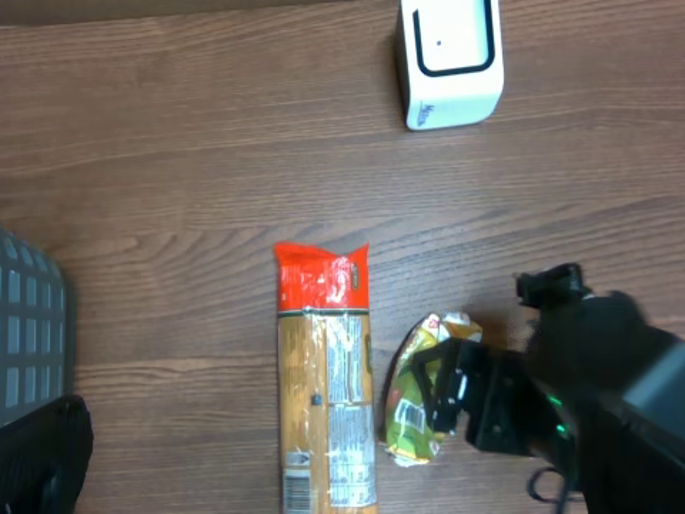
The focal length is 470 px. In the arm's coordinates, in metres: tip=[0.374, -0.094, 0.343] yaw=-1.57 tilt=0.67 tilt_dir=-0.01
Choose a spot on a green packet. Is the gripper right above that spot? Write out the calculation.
Green packet: at (411, 441)
Where the gripper would land: (320, 375)
Offset right in the picture ≈ 0.076 m
Offset up in the picture ≈ -0.052 m
Picture right, in the arm's axes = (cos(yaw), sin(yaw)) = (cos(-1.57), sin(-1.57)) = (0.001, -1.000)
Picture up, in the arm's axes = (-sin(yaw), cos(yaw)) = (1.000, 0.001)
Move = offset right · picture right + offset up · picture up = 0.076 · (0.001, -1.000) + (-0.052) · (1.000, 0.001) = (-0.052, -0.076) m
New position = tip + move = (0.374, -0.094) + (-0.052, -0.076) = (0.322, -0.170) m
Distance to move = √((-0.052)² + (-0.076)²) = 0.092 m
Lined up (within 0.02 m)? 0.092 ≥ 0.02, so no
